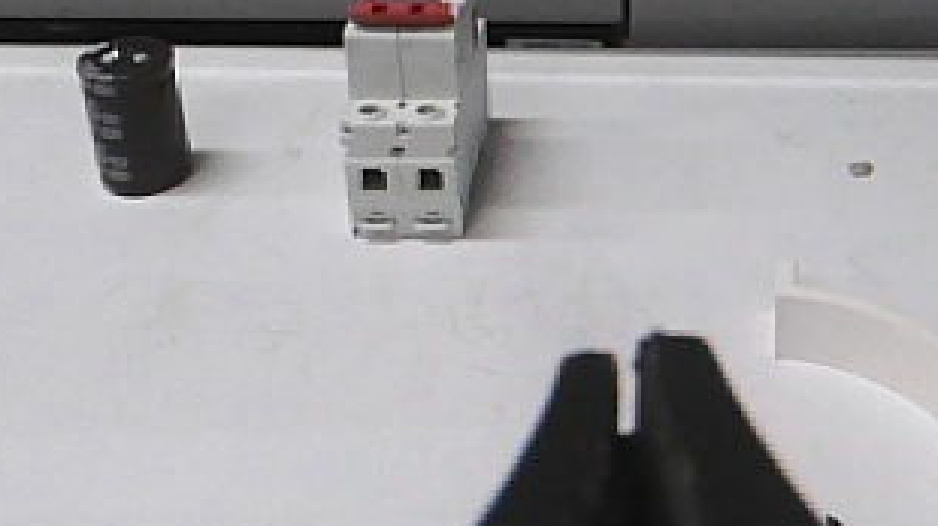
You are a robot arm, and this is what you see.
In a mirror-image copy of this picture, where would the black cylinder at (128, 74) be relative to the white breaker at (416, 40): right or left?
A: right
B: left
A
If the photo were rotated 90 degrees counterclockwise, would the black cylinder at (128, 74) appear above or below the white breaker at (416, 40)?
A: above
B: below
B
